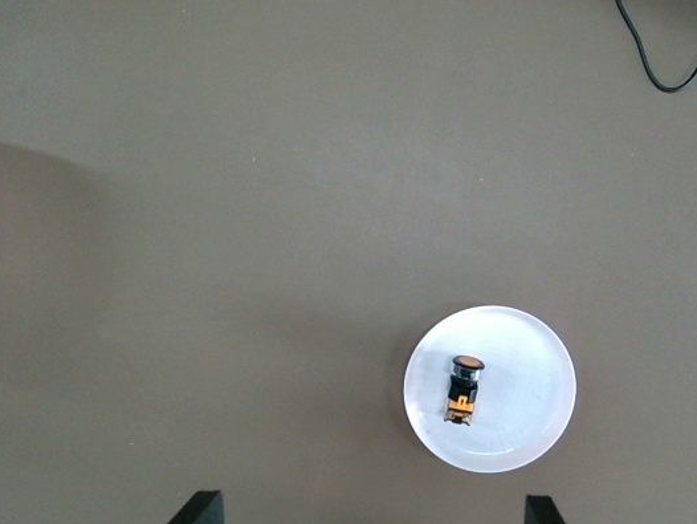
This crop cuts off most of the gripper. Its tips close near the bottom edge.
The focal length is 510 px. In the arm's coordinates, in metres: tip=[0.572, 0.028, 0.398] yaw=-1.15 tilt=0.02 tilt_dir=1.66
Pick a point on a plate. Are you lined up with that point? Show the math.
Plate: pixel (529, 384)
Where the gripper would land: (406, 334)
Gap right in the picture ≈ 0.133 m
Gap up in the picture ≈ -0.055 m
Picture right, in the arm's axes = (cos(yaw), sin(yaw)) = (cos(-1.15), sin(-1.15)) = (0.408, -0.913)
Picture up, in the arm's axes = (-sin(yaw), cos(yaw)) = (0.913, 0.408)
Move = gap right × picture right + gap up × picture up = 0.133 × (0.408, -0.913) + (-0.055) × (0.913, 0.408) = (0.004, -0.144) m
New position = tip + move = (0.572, 0.028) + (0.004, -0.144) = (0.576, -0.116) m
Length of the move = √(0.004² + (-0.144)²) = 0.144 m
Lined up (within 0.02 m)? 0.144 ≥ 0.02, so no
